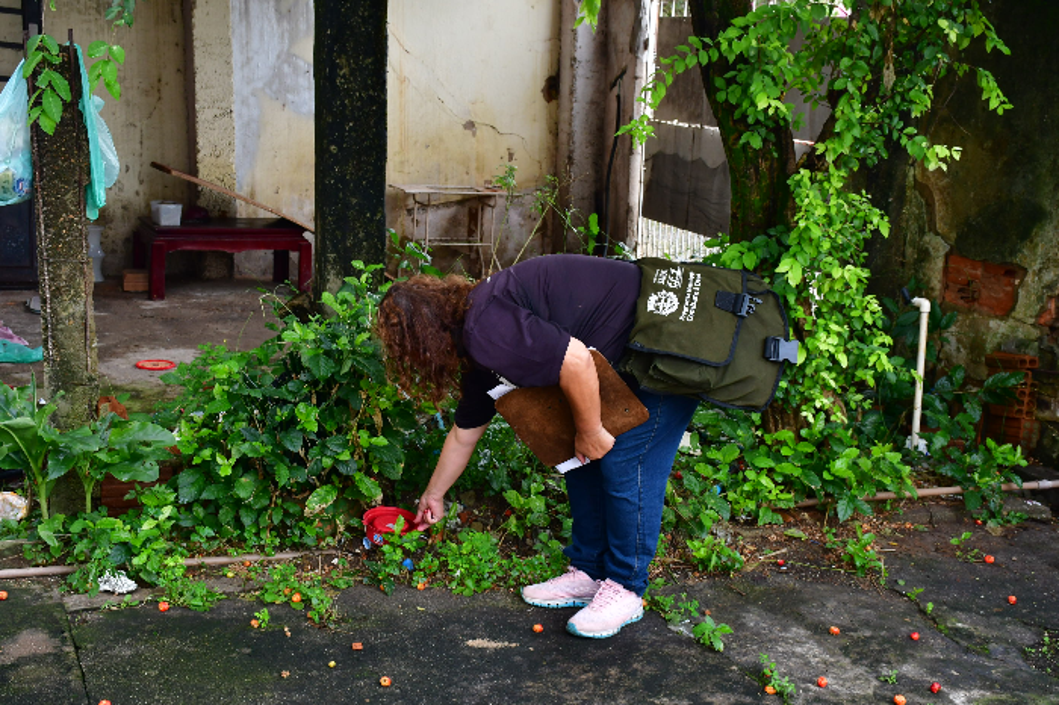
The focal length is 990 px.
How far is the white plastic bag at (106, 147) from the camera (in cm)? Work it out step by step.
Endpoints: (97, 95), (112, 186)
Real span ≈ 37.9 cm
Span in pixels = √((112 - 97)² + (186 - 95)²) = 92 px
Depth = focal length · real span / span in pixels = 990 · 37.9 / 92 = 407.8 cm
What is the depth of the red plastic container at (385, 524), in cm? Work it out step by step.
Endpoints: (363, 523), (416, 524)
Real span ≈ 20.6 cm
Span in pixels = √((416 - 363)² + (524 - 523)²) = 53 px
Depth = focal length · real span / span in pixels = 990 · 20.6 / 53 = 384.8 cm
